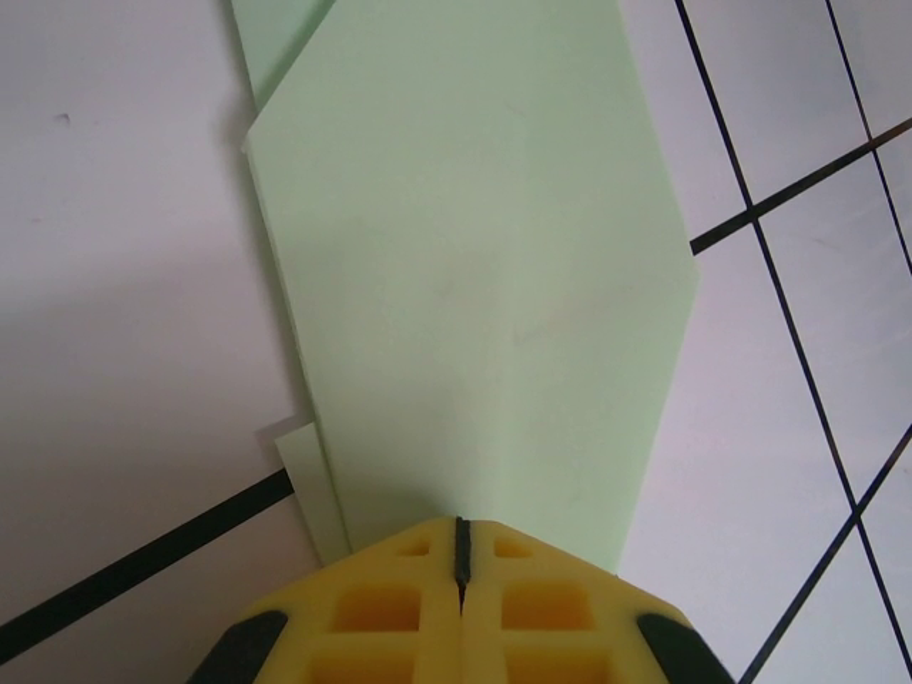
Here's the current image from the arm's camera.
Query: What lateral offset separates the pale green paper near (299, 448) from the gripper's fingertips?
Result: left by 0.025 metres
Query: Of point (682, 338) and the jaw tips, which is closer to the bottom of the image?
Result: the jaw tips
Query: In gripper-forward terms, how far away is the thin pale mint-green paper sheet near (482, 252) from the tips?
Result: 0.037 metres
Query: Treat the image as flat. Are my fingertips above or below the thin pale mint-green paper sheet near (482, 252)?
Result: below
